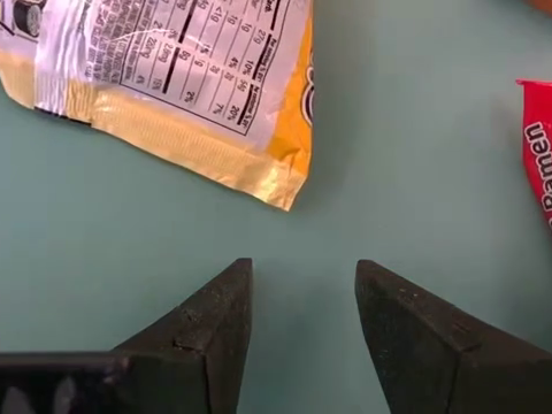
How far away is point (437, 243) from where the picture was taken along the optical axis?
139 mm

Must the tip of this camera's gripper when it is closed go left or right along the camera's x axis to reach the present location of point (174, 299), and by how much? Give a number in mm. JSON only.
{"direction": "left", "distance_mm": 36}

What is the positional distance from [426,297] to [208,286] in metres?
0.048

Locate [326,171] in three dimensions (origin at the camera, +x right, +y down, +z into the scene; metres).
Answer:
(0.017, -0.012, 0.129)

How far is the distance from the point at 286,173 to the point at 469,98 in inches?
4.24

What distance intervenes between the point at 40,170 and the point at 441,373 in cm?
10.2

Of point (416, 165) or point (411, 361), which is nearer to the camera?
point (411, 361)

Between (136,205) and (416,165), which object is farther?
(416,165)

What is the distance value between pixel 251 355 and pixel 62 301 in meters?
0.051

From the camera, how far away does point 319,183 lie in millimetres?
126

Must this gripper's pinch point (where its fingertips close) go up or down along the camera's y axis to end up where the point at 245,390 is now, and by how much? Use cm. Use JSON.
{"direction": "down", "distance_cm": 3.0}

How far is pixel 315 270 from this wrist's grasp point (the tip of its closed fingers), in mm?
9

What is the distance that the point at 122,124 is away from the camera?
0.336 ft

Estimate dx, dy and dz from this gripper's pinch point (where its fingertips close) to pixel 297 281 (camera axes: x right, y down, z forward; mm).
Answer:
(-2, 2, 5)

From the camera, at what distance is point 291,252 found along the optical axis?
0.116 m

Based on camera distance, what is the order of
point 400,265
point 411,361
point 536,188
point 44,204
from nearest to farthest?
point 411,361, point 44,204, point 400,265, point 536,188

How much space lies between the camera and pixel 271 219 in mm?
117

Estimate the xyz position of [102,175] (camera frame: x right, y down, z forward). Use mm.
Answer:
(-48, -9, 102)

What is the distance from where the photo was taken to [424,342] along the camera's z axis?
0.067m

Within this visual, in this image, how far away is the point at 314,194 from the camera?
0.409 feet

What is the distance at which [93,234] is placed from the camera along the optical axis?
0.097 meters

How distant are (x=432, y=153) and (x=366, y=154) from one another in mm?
32

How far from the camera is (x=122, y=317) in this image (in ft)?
0.308

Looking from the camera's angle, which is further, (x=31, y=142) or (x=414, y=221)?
(x=414, y=221)

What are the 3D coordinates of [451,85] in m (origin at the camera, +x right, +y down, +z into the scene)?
(0.077, -0.054, 0.165)

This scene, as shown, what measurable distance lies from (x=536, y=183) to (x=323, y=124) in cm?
10.0

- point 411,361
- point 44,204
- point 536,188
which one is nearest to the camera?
point 411,361
